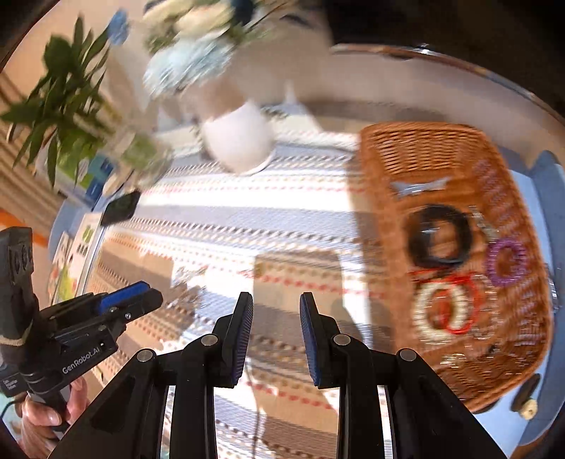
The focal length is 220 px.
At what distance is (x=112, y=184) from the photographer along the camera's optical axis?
0.497 metres

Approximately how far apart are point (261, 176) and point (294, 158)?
2.20 inches

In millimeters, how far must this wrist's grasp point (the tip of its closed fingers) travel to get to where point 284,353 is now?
110

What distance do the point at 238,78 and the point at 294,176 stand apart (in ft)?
0.671

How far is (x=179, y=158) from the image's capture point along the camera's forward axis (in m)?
0.421

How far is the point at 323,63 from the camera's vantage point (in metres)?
0.231

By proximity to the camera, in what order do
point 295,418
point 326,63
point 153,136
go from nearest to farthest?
1. point 295,418
2. point 326,63
3. point 153,136

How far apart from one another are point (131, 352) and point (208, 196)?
293 mm

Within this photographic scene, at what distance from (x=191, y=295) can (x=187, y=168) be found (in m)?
0.256

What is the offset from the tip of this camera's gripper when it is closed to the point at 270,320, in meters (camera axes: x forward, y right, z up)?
(0.095, -0.010, -0.049)

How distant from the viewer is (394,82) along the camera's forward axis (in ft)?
0.718

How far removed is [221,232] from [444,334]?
287 mm

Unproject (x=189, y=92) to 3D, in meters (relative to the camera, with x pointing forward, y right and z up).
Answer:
(0.180, -0.096, 0.160)

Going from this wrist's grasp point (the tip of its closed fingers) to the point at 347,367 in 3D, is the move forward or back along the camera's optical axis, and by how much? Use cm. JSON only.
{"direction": "back", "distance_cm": 6.7}

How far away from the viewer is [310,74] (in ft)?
0.839

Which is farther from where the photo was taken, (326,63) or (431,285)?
(326,63)

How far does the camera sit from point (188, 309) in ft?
0.855

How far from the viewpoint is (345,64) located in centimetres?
22.2

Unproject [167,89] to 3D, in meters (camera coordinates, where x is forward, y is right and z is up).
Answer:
(0.167, -0.117, 0.160)

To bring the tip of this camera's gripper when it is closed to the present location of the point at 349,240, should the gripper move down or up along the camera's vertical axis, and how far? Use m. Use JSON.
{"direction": "up", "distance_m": 0.037}

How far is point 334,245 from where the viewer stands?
236mm

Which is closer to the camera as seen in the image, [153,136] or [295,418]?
[295,418]

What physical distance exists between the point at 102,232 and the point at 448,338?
0.689 meters

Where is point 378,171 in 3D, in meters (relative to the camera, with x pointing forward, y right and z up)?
(0.179, 0.092, 0.065)

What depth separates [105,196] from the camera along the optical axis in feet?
1.642

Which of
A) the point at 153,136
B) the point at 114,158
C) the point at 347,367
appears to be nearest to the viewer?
the point at 347,367
